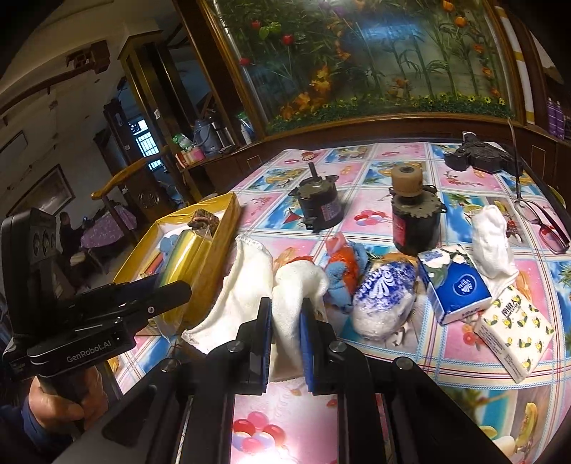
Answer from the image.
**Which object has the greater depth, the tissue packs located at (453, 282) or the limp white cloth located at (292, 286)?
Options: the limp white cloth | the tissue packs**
the tissue packs

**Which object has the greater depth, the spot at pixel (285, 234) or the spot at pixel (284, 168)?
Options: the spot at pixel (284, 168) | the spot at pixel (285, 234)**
the spot at pixel (284, 168)

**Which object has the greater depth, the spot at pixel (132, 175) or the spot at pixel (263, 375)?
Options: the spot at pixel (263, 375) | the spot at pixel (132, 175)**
the spot at pixel (132, 175)

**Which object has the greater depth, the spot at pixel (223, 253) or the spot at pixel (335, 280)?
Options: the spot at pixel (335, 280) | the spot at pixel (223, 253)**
the spot at pixel (223, 253)

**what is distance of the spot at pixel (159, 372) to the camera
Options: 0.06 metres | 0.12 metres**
0.06 metres

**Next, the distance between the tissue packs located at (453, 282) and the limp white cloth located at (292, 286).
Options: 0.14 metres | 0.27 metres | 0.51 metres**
0.14 metres

